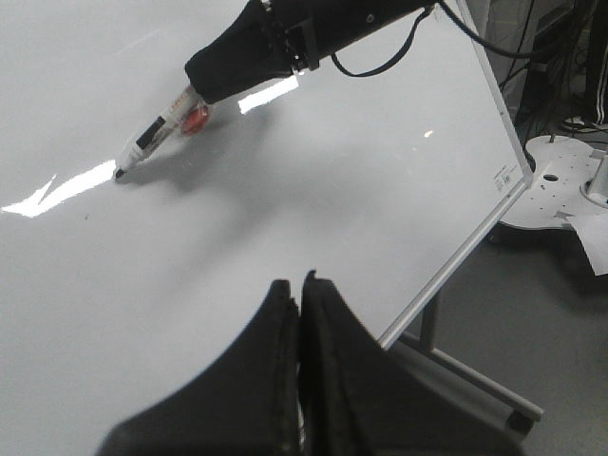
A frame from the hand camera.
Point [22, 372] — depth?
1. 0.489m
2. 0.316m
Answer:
2
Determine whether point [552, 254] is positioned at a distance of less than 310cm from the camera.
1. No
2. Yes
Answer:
2
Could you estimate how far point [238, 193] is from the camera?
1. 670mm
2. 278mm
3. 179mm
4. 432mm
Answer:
4
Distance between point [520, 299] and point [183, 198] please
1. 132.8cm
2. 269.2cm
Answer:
1
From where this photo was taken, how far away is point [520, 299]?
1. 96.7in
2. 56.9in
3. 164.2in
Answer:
2
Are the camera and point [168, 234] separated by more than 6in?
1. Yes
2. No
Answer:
1
